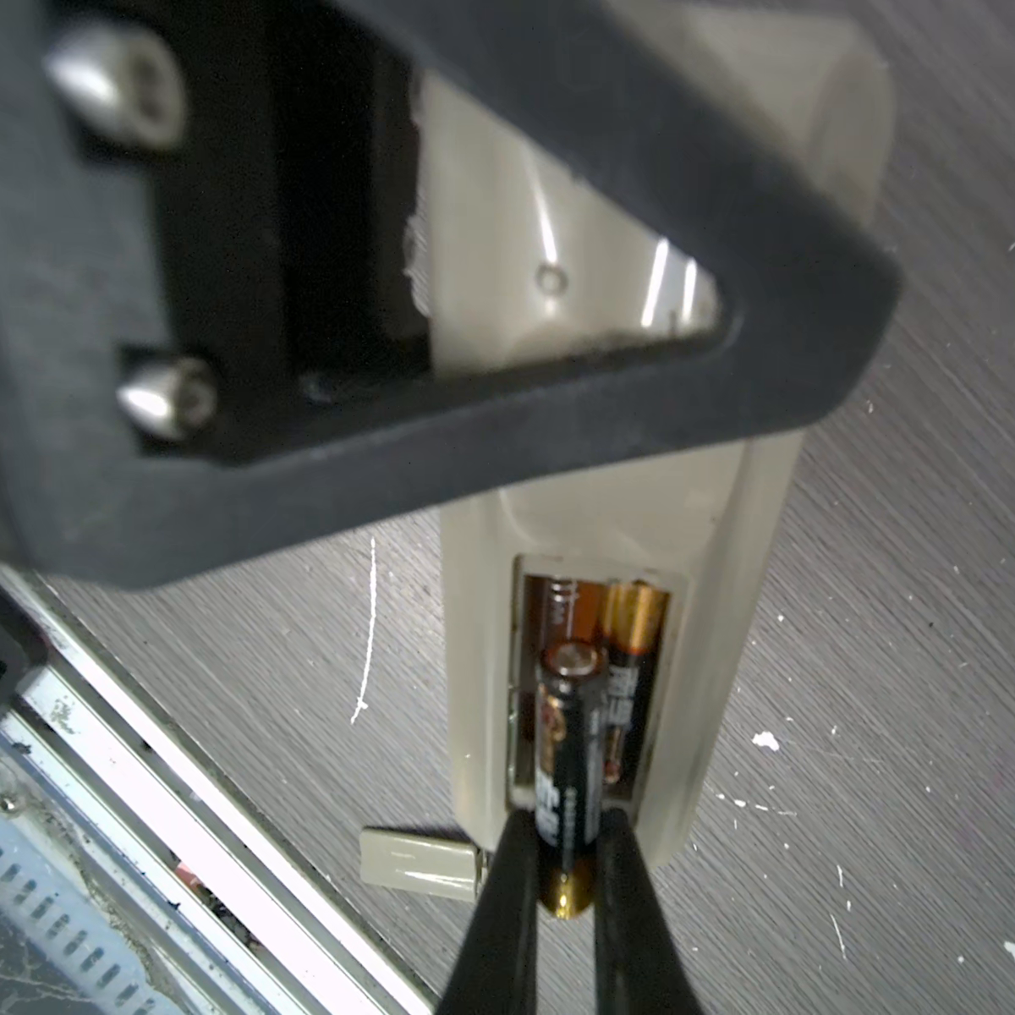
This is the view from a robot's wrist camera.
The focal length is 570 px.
What's the biggest dimension of the dark battery at <571, 667> (centimetres)? Digits only. Answer: 4.4
